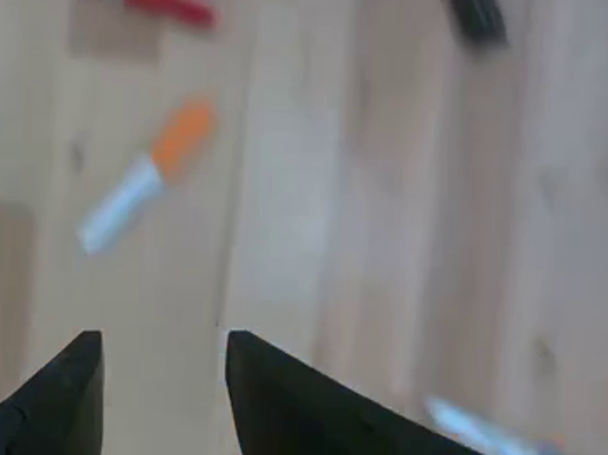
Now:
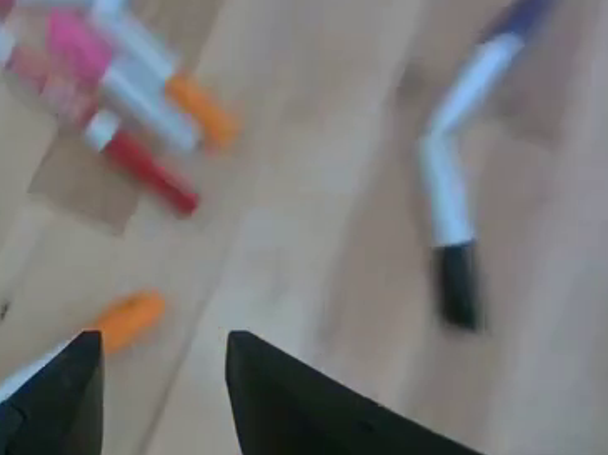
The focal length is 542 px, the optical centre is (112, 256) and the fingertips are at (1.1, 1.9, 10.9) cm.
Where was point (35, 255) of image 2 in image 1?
[90, 105]
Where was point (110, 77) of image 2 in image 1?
out of view
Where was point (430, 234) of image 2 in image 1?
out of view
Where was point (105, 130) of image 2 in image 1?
out of view
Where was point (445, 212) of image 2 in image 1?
out of view
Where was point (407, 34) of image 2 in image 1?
out of view
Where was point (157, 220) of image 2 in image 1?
[183, 40]
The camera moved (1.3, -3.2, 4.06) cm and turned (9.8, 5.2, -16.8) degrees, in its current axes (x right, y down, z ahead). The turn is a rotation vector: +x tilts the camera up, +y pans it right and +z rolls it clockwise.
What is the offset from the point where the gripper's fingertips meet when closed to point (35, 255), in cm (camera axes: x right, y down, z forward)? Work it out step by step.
Match in image 1: (90, 105)
Lens distortion: small
Without the rotation = (90, 105) rotated by (-9.8, -5.2, 16.8) degrees = (73, 193)
Parallax in y = 193 - 255 = -62 px
Pixels from centre = 193 - 256 = -63 px
Depth = (focal length · move down - pixels from centre · move ahead) / parallax = (542 · (-3.2) - (-63) · 4.06) / (-62) = (-1734.4 - (-255.78)) / (-62) = -1478.62 / (-62) = 23.8 cm
Right of the camera = (x - centre x) · depth / focal length = (35 - 112) · 23.8 / 542 = -3.4 cm
Down from the camera = (y - centre y) · depth / focal length = (255 - 256) · 23.8 / 542 = 0.0 cm
From the fingertips = (right, down, depth) - fingertips = (-3.4, 0.0, 23.8) - (1.1, 1.9, 10.9) = (-4.5, -1.9, 12.9) cm
Between the fingers? no
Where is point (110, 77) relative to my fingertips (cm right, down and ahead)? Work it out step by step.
Match in image 1: out of view, so can't triangulate
Depth by eye ≈ 23.7 cm
Right of the camera = (x - centre x) · depth / focal length = (110 - 112) · 23.7 / 542 = -0.1 cm
Down from the camera = (y - centre y) · depth / focal length = (77 - 256) · 23.7 / 542 = -7.8 cm
From the fingertips = (right, down, depth) - fingertips = (-0.1, -7.8, 23.7) - (1.1, 1.9, 10.9) = (-1.2, -9.7, 12.8) cm
Between the fingers? no
